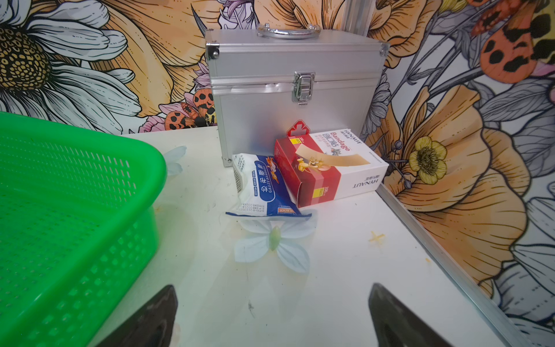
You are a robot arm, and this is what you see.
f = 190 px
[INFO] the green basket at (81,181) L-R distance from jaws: Left 22.8 centimetres
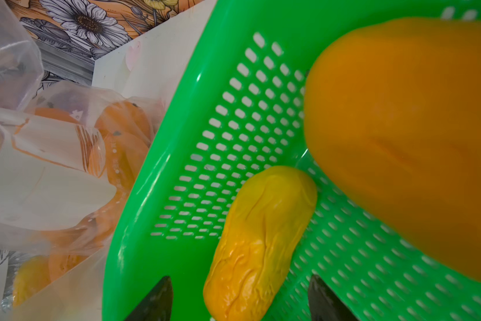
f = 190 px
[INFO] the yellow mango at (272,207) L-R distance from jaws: Right 1.9 centimetres
